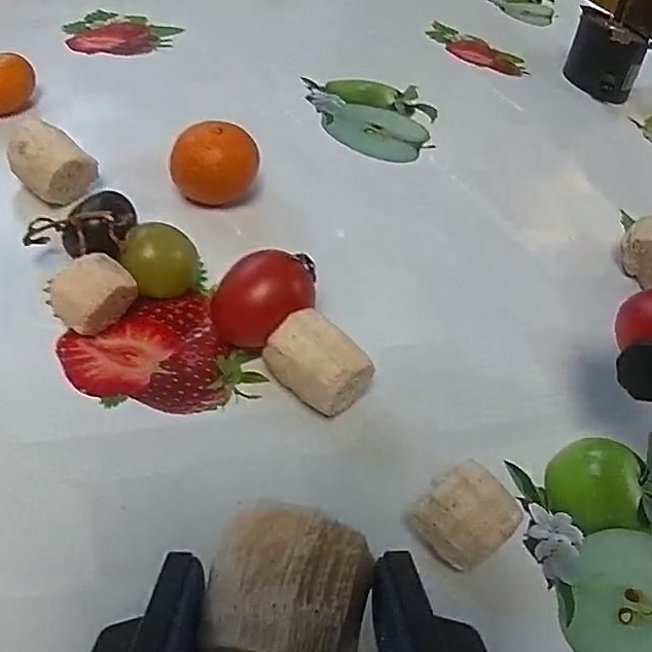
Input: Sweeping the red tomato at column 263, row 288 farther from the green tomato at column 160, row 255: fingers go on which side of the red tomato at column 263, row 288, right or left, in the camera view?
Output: left
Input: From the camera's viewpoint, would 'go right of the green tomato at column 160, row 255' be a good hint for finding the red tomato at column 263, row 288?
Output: yes
